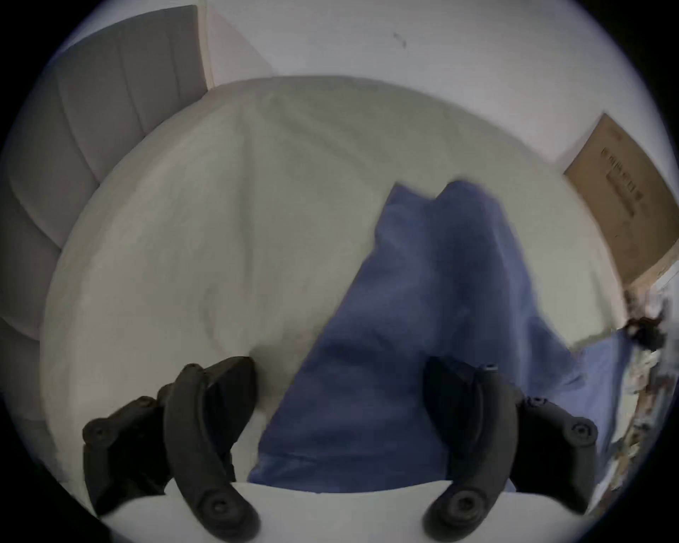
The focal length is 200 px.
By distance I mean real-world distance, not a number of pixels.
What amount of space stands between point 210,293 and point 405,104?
16.52 inches

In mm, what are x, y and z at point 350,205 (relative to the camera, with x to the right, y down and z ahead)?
(8, -45, 130)

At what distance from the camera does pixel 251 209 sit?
12.2cm

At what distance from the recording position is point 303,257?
10.9 centimetres

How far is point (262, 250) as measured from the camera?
10.9 centimetres

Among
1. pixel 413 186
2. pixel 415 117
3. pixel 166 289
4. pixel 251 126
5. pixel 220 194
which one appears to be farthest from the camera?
pixel 415 117

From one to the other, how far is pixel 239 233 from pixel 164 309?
0.066 meters

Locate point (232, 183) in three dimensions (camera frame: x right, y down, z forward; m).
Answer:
(-0.083, -0.069, 0.132)

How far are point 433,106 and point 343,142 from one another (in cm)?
33.9

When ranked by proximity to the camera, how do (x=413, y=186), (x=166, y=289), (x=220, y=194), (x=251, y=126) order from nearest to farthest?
1. (x=166, y=289)
2. (x=220, y=194)
3. (x=413, y=186)
4. (x=251, y=126)

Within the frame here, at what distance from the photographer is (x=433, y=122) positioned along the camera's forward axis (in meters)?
0.248

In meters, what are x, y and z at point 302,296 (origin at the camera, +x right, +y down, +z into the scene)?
(-0.019, 0.012, 0.100)

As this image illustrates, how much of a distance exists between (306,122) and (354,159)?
0.315 feet

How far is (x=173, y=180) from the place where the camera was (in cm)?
13.3

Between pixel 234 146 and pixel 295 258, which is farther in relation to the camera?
pixel 234 146

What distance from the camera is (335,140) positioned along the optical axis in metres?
0.171

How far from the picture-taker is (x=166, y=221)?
0.370 ft

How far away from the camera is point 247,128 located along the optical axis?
0.177 meters

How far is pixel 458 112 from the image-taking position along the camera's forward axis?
338 millimetres

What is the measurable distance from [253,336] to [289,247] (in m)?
0.052

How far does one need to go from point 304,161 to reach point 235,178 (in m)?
0.058

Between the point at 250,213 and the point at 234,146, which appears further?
the point at 234,146

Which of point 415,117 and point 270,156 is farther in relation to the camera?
point 415,117
